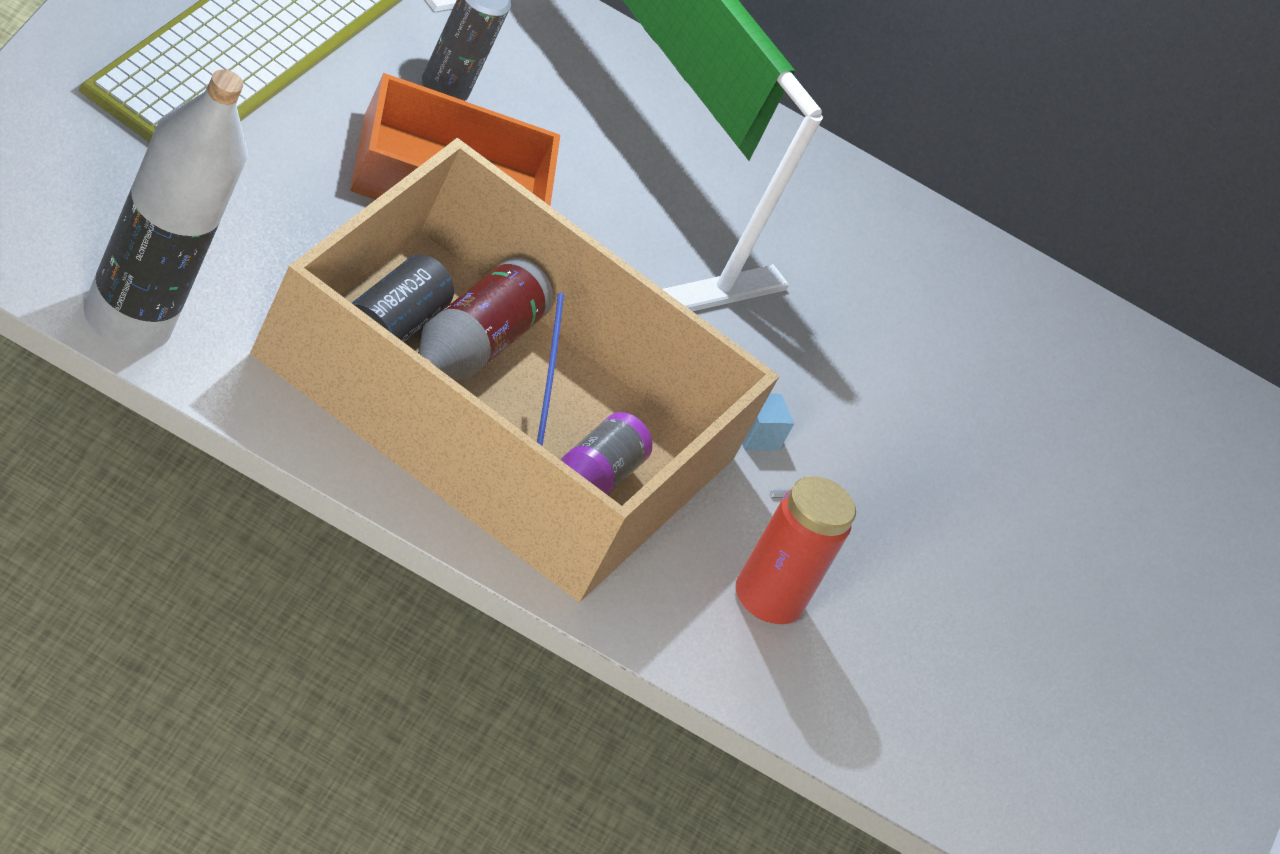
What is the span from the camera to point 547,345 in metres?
4.726

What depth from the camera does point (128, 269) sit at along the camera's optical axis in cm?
444.5

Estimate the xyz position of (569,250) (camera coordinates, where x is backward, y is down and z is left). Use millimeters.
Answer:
(-4688, -173, 69)

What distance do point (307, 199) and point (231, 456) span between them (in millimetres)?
374

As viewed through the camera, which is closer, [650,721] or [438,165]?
[438,165]

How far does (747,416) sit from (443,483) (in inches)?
12.54

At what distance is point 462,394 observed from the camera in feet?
14.603

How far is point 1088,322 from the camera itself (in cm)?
508.0

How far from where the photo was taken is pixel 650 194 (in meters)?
4.956

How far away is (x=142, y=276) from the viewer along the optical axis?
444.3cm

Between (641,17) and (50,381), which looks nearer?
(641,17)

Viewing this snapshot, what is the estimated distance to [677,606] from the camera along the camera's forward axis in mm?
4539

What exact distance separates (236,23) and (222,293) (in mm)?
391

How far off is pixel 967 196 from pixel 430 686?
0.912 meters

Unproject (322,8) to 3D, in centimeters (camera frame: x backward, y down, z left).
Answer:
(-494.5, -43.3, 32.8)

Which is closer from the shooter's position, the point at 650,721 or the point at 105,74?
the point at 105,74

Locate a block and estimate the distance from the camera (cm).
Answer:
[770, 425], 471.5 cm

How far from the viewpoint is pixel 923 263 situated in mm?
5045
